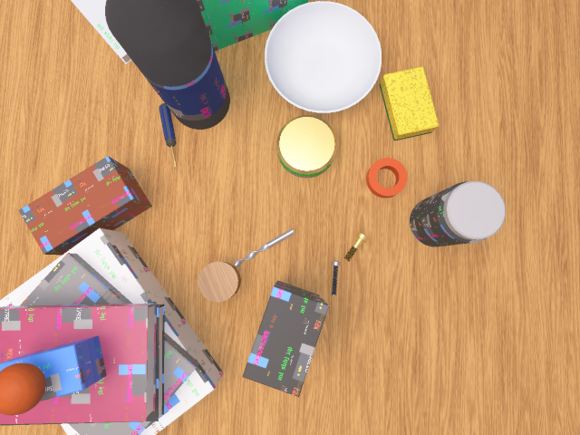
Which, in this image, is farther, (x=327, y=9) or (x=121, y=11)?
(x=327, y=9)

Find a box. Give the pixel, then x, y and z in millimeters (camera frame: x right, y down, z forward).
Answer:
(67,366), at (-206, 138, 399)

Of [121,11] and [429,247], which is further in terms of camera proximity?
[429,247]

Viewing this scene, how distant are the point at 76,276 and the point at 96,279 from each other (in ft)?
0.078

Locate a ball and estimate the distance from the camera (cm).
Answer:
[21, 388], 36.0 cm

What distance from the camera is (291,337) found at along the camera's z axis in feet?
1.456

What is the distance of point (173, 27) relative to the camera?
0.395m

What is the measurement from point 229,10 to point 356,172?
0.280 m

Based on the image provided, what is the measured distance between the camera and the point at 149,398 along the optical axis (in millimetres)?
462

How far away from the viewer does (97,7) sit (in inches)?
25.04

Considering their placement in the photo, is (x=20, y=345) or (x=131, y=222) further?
(x=131, y=222)

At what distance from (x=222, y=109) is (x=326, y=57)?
17.7 centimetres

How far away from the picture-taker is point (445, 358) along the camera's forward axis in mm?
603

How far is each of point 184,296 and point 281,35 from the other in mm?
401

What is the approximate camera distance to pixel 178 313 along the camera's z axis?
596mm

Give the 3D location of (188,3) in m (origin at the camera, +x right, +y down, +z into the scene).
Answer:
(-0.095, -0.199, 0.400)

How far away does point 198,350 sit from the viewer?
569 millimetres

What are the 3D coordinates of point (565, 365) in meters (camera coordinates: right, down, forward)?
(0.385, 0.207, 0.602)

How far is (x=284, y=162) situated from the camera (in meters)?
0.600
